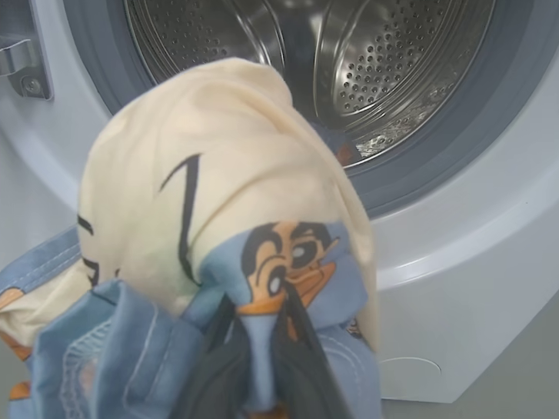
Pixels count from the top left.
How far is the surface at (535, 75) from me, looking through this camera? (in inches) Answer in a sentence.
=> The surface at (535, 75) sits about 10.4 inches away.
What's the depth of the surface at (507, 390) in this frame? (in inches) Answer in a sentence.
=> I'd say 21.7 inches.
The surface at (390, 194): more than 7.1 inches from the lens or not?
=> yes
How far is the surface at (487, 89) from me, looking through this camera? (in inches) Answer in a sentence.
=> It's 10.9 inches away.
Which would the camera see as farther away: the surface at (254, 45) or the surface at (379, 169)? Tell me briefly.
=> the surface at (254, 45)
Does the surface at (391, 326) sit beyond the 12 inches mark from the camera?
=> yes
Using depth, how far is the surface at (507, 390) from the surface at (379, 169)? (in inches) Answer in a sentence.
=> I'd say 17.7 inches.
